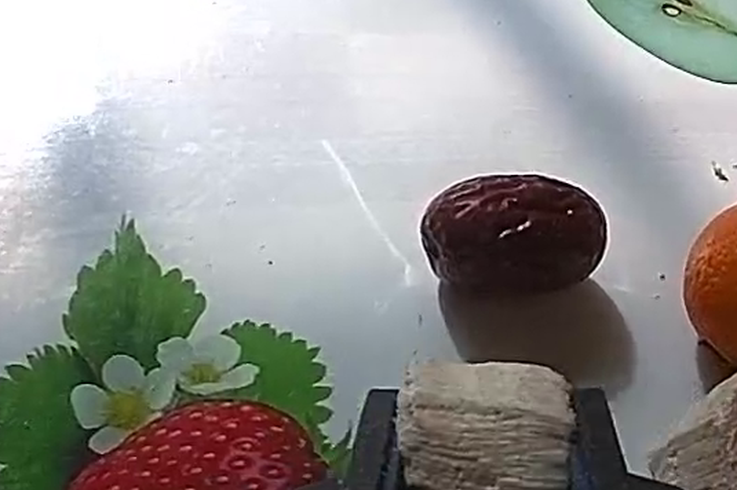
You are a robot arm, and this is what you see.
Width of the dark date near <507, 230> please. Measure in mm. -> Probably around 20 millimeters.
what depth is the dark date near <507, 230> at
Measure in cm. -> I'd estimate 13.9 centimeters.
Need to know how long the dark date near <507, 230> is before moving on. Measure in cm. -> It measures roughly 3.2 centimeters.
